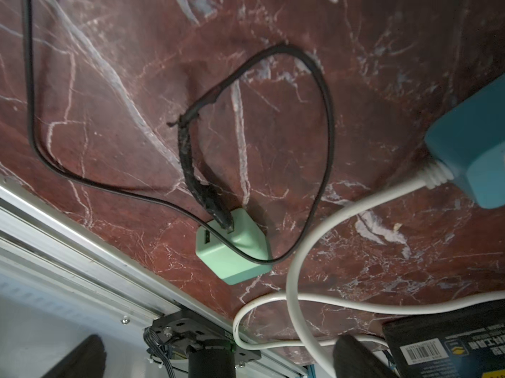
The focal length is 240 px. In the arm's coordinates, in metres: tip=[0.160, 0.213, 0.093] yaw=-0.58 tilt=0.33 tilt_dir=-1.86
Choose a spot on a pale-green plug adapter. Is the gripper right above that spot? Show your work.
Pale-green plug adapter: pixel (233, 269)
Spot straight below the gripper: (209, 211)
Error right in the image: about 0.015 m
Error up in the image: about -0.045 m
Image right, in the arm's axes = (cos(yaw), sin(yaw)) = (cos(-0.58), sin(-0.58)) = (0.836, -0.548)
Image up, in the arm's axes = (-sin(yaw), cos(yaw)) = (0.548, 0.836)
Move = error right * image right + error up * image up = 0.015 * (0.836, -0.548) + (-0.045) * (0.548, 0.836) = (-0.012, -0.046) m
Target = tip + move = (0.160, 0.213) + (-0.012, -0.046) = (0.148, 0.167) m
Distance to move = sqrt((-0.012)^2 + (-0.046)^2) = 0.048 m
Lined up (within 0.02 m)? 0.048 >= 0.02, so no
